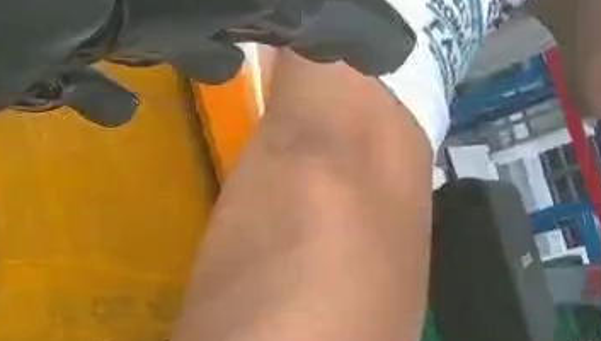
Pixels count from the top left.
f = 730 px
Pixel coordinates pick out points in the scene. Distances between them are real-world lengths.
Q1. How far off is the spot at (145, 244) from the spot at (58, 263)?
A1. 6.9cm

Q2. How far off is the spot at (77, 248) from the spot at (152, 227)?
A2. 6.6cm

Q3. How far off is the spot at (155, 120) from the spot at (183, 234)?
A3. 7.1cm

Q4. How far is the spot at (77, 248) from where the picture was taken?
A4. 33.4cm

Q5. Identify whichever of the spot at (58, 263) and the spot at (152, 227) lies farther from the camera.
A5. the spot at (152, 227)

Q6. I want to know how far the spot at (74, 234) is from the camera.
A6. 33.5cm

